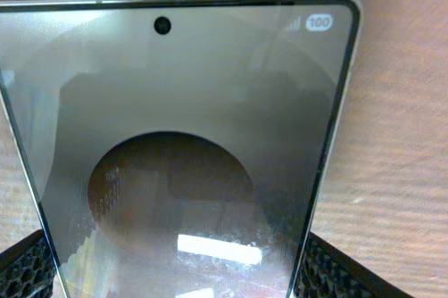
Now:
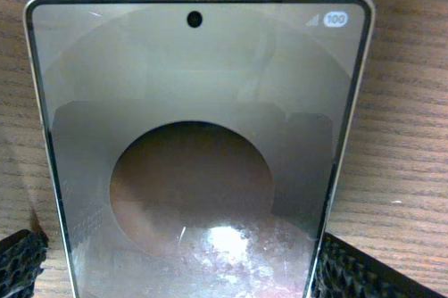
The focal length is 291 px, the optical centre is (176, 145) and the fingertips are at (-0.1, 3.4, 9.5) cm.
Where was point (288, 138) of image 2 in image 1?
[269, 148]
